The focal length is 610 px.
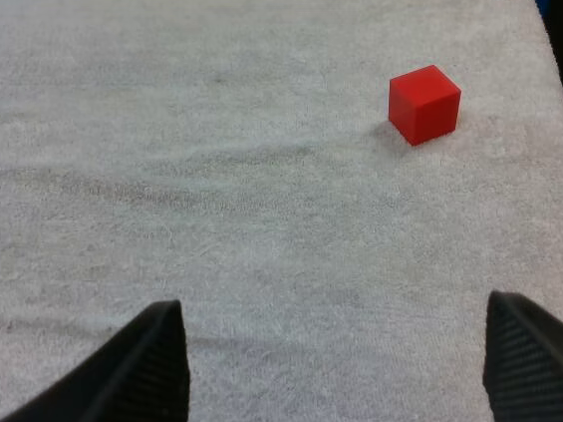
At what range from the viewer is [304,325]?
371 mm

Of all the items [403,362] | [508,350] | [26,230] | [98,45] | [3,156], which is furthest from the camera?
[98,45]

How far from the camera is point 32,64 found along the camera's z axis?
58.5 cm

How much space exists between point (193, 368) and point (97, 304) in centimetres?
8.3

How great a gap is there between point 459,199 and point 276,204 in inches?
5.17

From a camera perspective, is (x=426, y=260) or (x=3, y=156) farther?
(x=3, y=156)

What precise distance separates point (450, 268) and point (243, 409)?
0.16 m

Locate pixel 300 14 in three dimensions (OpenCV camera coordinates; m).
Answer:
(0.019, -0.197, 0.610)

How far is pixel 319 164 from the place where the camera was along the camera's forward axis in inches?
18.29

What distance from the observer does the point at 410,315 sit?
14.55 inches

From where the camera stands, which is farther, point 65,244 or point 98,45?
point 98,45

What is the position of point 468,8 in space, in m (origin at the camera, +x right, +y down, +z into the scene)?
(0.184, -0.199, 0.594)

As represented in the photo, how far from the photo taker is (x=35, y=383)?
0.36 m

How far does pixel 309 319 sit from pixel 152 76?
29.6 centimetres

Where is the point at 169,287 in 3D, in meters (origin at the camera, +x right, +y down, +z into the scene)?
(-0.072, 0.050, 0.398)

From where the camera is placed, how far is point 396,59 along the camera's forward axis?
21.58 inches

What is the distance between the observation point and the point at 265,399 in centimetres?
34.1

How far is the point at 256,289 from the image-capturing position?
0.39 m

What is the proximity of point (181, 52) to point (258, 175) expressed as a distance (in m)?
0.19

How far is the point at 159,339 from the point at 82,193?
1.257 feet

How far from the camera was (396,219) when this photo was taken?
422mm

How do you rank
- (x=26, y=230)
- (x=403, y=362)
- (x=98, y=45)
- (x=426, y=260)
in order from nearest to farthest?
(x=403, y=362) < (x=426, y=260) < (x=26, y=230) < (x=98, y=45)

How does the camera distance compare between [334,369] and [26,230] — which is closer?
[334,369]
